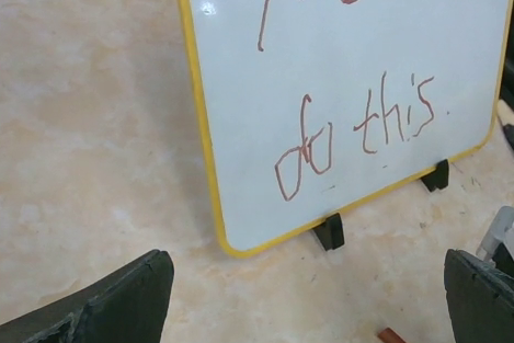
As far as I can tell, the whiteboard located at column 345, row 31 is 35.1 centimetres from the camera.
In the photo, the marker is found to the right of the gripper.
The image puts the marker at a depth of 40.3 centimetres.
Compared with the jaws, the whiteboard is off to the right.
